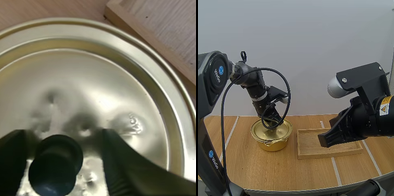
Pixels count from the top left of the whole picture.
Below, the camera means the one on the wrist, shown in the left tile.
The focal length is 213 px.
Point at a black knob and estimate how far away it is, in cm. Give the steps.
Location: (56, 166)
Edges: (34, 158), (76, 175)
Span in pixels = √((76 - 34)² + (175 - 158)²) = 45 px
Actual span ≈ 2.3 cm
Depth = focal length × actual span / span in pixels = 213 × 2.3 / 45 = 10.9 cm
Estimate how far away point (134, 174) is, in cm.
7.3
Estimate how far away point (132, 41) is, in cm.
12.9
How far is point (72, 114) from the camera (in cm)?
13.6
